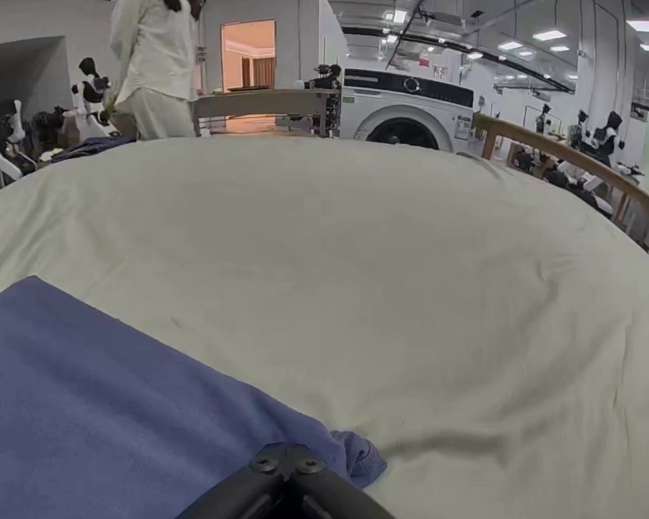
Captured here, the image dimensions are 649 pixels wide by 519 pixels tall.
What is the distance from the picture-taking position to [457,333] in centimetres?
18.1

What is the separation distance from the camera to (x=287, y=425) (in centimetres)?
10.3

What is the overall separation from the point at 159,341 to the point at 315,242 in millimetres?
158

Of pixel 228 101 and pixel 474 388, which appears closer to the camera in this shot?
pixel 474 388

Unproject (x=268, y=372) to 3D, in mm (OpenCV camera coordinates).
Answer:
(-28, 57, 143)

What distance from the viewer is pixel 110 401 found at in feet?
0.319

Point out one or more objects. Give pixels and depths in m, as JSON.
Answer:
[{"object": "shirt", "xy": [87, 419], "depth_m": 0.088}]

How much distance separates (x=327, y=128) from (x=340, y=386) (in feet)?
5.466

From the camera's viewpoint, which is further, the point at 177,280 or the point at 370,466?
the point at 177,280

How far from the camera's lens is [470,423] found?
0.409 feet

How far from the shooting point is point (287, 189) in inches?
15.24

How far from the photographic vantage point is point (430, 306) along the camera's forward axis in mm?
202

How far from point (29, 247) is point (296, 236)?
13.07 inches

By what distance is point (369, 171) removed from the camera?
0.504 m

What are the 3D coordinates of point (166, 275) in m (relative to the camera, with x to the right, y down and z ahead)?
(-0.120, 0.009, 0.208)

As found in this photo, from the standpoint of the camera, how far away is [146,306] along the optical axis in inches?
6.93

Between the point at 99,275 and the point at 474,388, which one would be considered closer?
the point at 474,388

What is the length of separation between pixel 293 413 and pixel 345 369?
48 mm
